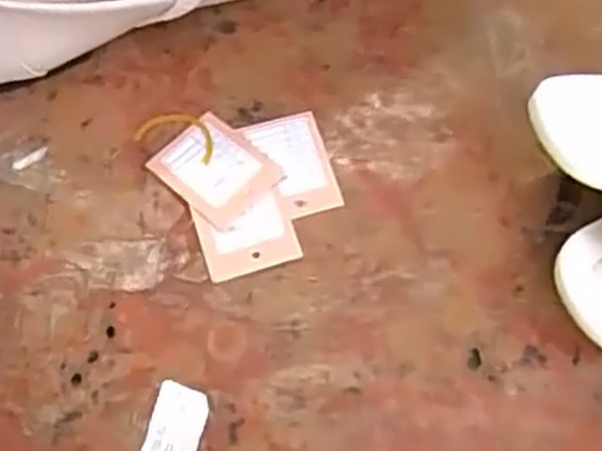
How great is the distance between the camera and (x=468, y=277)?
0.352 metres

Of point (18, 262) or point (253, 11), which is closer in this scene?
point (18, 262)

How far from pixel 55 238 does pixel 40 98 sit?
0.073 m

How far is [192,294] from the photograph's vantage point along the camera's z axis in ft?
1.150

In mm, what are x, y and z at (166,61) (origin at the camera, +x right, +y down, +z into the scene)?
(-64, -78, 394)

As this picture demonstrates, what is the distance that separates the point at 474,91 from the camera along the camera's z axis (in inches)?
15.24

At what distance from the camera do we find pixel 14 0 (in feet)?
1.085

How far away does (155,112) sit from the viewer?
0.382 metres

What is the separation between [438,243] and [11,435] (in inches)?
7.28

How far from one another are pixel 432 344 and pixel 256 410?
7.4 cm

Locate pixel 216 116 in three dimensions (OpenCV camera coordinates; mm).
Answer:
(-39, -50, 384)

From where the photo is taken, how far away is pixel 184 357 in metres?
0.340

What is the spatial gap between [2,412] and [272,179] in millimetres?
143

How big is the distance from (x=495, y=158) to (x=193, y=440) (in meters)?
0.173

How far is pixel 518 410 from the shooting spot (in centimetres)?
33.2

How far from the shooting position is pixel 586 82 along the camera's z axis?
34.1 centimetres

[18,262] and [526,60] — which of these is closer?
[18,262]

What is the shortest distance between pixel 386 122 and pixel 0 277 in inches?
7.09

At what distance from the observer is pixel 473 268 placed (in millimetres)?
353

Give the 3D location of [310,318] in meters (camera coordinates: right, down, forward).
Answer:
(0.004, 0.037, 0.347)
